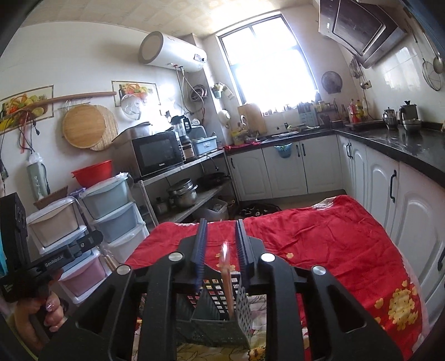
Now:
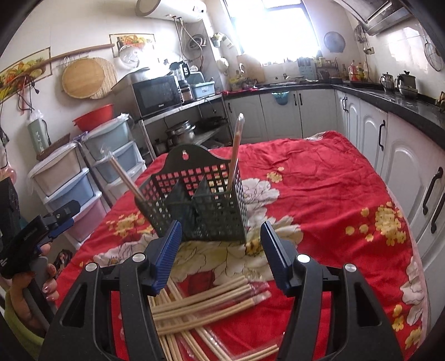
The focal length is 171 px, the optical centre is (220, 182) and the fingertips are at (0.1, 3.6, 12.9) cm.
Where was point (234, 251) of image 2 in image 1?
[236, 359]
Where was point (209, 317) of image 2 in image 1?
out of view
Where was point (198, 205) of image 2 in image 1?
[199, 325]
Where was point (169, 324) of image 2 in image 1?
out of view
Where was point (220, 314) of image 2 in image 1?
out of view
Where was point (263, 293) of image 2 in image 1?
out of view
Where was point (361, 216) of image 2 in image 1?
[375, 308]
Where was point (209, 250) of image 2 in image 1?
[210, 355]
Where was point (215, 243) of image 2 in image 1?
[217, 348]
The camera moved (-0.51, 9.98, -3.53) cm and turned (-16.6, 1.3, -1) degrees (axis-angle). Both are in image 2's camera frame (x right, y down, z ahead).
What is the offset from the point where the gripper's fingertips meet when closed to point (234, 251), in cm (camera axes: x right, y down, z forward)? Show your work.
Same point in image 1: (236, 359)
Lens distortion: too large to triangulate
Depth by eye ~ 24.9 cm
Right of the camera ~ 2.0 cm
Down from the camera ~ 10.7 cm
Offset = (right, down, depth) - fingertips = (2.0, 10.7, 24.9) - (0.1, 3.6, 12.9) = (1.9, 7.1, 12.0) cm
Would the fingertips close on that exact spot? no
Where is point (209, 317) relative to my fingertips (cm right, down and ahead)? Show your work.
Same point in image 1: out of view, so can't triangulate
Depth by eye ~ 16.6 cm
Right of the camera ~ -1.5 cm
Down from the camera ~ 17.1 cm
Offset = (right, down, depth) - fingertips = (-1.5, 17.1, 16.6) - (0.1, 3.6, 12.9) = (-1.6, 13.5, 3.7) cm
Would the fingertips close on that exact spot? no
